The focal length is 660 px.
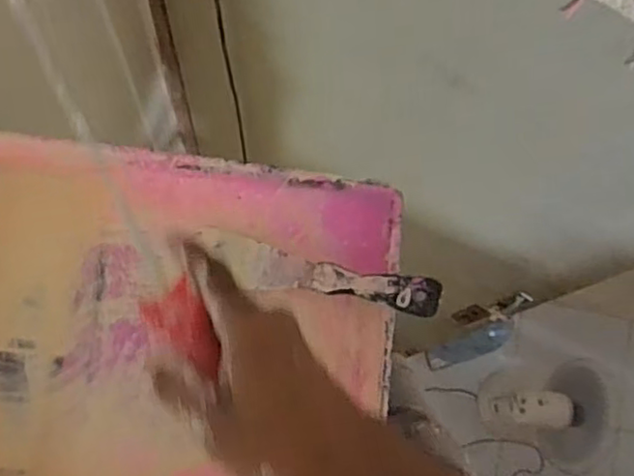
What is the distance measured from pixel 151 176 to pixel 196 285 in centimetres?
27.6

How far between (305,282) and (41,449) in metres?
0.259

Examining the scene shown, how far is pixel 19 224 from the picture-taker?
539 millimetres

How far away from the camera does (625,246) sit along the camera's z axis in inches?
35.95

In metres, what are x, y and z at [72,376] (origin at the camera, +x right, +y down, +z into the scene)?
(-0.201, 0.114, 0.524)

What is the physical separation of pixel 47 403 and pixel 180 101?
1.029 metres

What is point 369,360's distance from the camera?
0.531m

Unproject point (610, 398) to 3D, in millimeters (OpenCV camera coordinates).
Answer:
(1008, 555, 2265)

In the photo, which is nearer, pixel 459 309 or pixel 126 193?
pixel 126 193

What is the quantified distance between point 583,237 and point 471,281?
0.370 metres

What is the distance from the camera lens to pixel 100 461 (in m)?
0.507

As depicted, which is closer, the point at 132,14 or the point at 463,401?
the point at 132,14

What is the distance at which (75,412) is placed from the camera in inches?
20.31

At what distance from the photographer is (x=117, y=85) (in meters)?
1.096

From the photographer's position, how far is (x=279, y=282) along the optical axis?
1.734 ft

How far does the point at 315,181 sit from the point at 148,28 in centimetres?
74.9

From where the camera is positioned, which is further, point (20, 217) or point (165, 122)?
point (165, 122)

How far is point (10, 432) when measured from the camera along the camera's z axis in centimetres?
52.9

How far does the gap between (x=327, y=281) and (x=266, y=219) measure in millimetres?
81

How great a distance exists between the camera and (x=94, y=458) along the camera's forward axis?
19.96 inches

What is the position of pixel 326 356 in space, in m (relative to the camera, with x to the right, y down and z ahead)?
(0.007, 0.098, 0.531)

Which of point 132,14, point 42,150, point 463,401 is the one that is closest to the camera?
point 42,150

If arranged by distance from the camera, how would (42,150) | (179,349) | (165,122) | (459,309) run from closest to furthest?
1. (179,349)
2. (42,150)
3. (165,122)
4. (459,309)
